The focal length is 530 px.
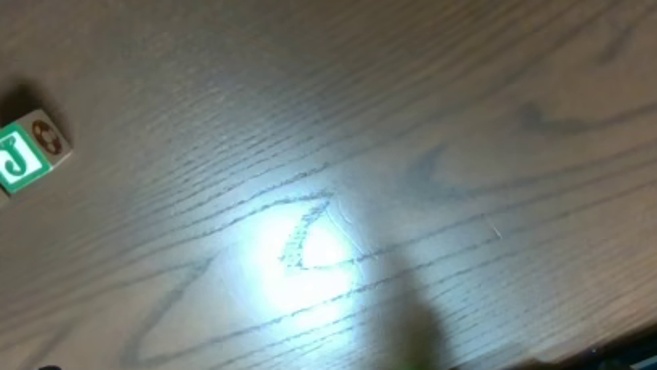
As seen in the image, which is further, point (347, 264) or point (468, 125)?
point (347, 264)

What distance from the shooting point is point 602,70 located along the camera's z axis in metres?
0.305

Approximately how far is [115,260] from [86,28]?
0.141 metres

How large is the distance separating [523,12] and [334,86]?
110 mm

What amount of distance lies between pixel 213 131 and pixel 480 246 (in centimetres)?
18.4

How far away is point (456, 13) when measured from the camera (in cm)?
28.9

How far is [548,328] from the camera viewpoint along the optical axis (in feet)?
1.215

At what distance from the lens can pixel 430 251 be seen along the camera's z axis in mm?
341

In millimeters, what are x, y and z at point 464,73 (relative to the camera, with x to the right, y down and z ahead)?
(77, -63, 301)

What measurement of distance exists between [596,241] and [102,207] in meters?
0.318

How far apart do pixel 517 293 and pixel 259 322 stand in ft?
0.586

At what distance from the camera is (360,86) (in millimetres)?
301

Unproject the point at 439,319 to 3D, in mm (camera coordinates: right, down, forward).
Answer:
(78, 94, 362)

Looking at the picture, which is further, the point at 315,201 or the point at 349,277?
the point at 349,277

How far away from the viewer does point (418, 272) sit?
347 mm

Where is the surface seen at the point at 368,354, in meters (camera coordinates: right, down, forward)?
(0.029, 0.122, 0.370)

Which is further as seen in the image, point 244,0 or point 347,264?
point 347,264

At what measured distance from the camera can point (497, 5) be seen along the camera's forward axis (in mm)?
289

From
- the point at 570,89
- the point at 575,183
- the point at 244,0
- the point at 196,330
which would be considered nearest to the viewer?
the point at 244,0

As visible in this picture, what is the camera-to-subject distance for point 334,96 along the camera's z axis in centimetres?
30.2

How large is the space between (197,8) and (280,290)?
179 millimetres

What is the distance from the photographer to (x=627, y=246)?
1.146 ft

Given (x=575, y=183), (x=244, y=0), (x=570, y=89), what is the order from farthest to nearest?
(x=575, y=183)
(x=570, y=89)
(x=244, y=0)
